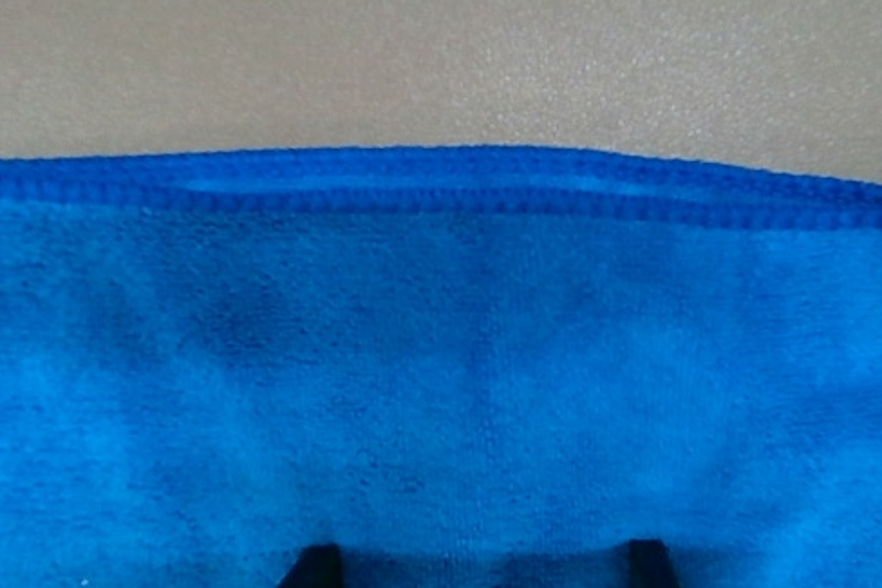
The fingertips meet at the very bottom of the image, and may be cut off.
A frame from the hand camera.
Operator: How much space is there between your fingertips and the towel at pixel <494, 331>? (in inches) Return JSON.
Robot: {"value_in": 2.4}
